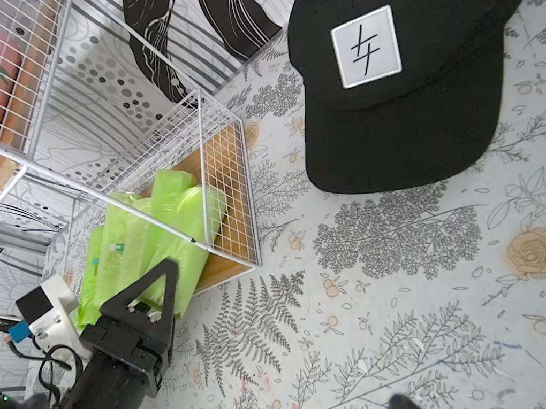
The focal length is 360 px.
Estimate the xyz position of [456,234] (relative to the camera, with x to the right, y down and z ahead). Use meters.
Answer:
(0.133, 0.021, 0.293)

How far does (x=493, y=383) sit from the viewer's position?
0.253 metres

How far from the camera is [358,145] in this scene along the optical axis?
33.7 cm

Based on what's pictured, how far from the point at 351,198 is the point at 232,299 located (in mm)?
162

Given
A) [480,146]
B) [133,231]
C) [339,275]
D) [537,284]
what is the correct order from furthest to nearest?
[133,231]
[339,275]
[480,146]
[537,284]

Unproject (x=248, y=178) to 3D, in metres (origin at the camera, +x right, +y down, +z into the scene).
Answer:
(-0.033, -0.029, 0.438)

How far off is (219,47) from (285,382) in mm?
429

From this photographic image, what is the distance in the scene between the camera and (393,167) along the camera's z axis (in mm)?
314

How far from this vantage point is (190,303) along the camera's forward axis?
432 mm

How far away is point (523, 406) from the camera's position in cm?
24.2

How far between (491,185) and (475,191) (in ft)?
0.034

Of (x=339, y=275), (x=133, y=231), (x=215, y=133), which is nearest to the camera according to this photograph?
(x=339, y=275)

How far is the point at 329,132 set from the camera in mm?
364

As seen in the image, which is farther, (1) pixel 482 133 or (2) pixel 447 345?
(1) pixel 482 133

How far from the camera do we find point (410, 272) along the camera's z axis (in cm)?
30.3

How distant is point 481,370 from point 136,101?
54.5cm

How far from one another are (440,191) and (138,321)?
271 millimetres

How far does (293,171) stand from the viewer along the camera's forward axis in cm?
40.4

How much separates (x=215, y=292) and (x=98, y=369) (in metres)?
0.158

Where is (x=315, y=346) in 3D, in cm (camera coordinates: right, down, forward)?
(3.5, 11.7, 32.6)

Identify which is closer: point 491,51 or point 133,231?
point 491,51

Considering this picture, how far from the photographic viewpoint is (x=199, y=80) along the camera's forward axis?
22.31 inches

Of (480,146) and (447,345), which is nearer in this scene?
(447,345)
